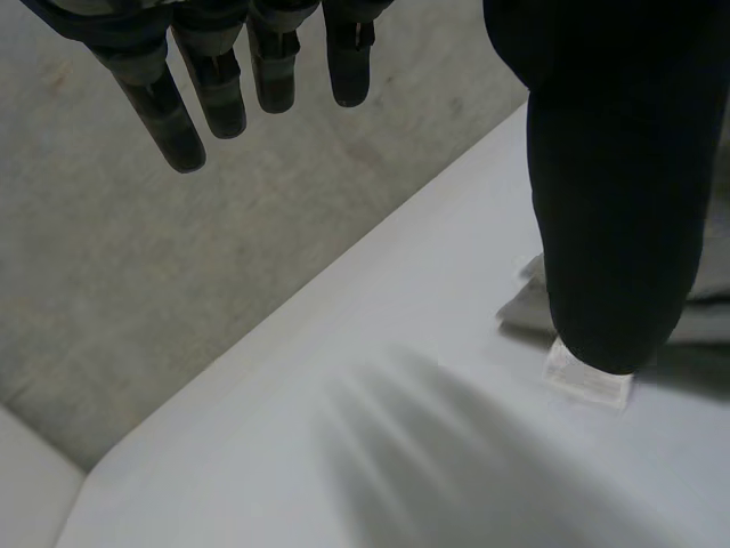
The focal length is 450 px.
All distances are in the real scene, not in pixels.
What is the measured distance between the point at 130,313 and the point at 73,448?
0.656 ft

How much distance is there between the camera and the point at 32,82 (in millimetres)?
541

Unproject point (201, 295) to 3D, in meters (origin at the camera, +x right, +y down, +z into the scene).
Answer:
(-0.237, 0.025, 0.644)

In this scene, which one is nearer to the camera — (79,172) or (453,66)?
(79,172)

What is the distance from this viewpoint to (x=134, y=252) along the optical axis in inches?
23.85

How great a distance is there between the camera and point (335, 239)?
2.307ft

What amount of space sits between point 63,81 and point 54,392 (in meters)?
0.402

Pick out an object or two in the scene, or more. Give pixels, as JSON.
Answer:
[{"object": "small white label", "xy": [587, 378]}]

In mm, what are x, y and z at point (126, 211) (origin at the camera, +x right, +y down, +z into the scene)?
(-321, -88, 596)

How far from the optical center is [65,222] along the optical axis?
573mm

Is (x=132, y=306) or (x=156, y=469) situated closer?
(x=156, y=469)

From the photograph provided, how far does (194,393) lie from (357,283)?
26.8 centimetres

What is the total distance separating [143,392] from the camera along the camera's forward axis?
0.634m

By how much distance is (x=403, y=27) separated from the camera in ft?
2.284

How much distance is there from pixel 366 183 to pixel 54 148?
0.421 metres

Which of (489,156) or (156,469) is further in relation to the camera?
(489,156)

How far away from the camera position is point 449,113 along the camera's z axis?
743 millimetres

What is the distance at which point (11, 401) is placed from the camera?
0.579 m
